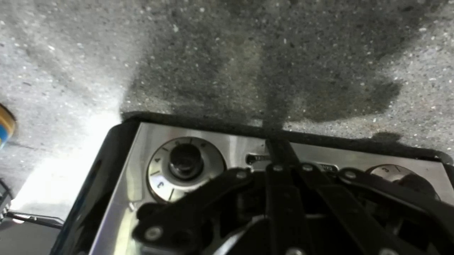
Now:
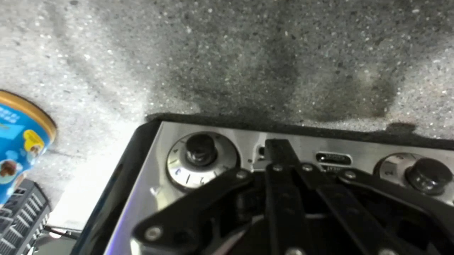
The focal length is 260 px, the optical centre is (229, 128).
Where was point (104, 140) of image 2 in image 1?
[72, 135]
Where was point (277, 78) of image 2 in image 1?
[269, 85]
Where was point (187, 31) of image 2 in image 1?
[174, 30]
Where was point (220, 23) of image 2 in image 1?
[213, 24]
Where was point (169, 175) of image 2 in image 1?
[150, 188]
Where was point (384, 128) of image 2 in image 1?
[370, 136]
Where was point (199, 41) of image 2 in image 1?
[187, 42]
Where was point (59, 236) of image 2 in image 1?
[23, 222]
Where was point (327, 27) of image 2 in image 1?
[329, 38]
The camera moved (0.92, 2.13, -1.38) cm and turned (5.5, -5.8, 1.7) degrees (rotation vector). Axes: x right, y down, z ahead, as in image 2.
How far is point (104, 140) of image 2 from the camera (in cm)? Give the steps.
Same point in image 1: (72, 135)
Lens distortion: small
With the camera's turn undone = (72, 135) rotated by (-5.5, 5.8, -1.7) degrees = (106, 163)
Disparity in y = 163 − 140 = 23 px
Pixels from centre = 163 − 128 = 35 px
Depth = (focal length × move down − pixels from centre × move ahead) ÷ disparity = (260 × 2.13 − 35 × (-1.38)) ÷ 23 = (553.8 − (-48.3)) ÷ 23 = 602.1 ÷ 23 = 26.2 cm
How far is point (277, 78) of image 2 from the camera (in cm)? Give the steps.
Same point in image 1: (269, 85)
Lens distortion: small
With the camera's turn undone = (269, 85) rotated by (-5.5, 5.8, -1.7) degrees = (295, 108)
Disparity in y = 108 − 78 = 30 px
Pixels from centre = 108 − 128 = -20 px
Depth = (focal length × move down − pixels from centre × move ahead) ÷ disparity = (260 × 2.13 − (-20) × (-1.38)) ÷ 30 = (553.8 − 27.6) ÷ 30 = 526.2 ÷ 30 = 17.5 cm
